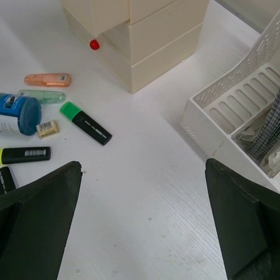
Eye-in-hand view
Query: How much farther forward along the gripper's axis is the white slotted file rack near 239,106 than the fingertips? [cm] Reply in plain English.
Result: Roughly 25.7 centimetres ahead of the tips.
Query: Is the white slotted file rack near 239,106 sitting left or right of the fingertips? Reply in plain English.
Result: Pretty sure it's right.
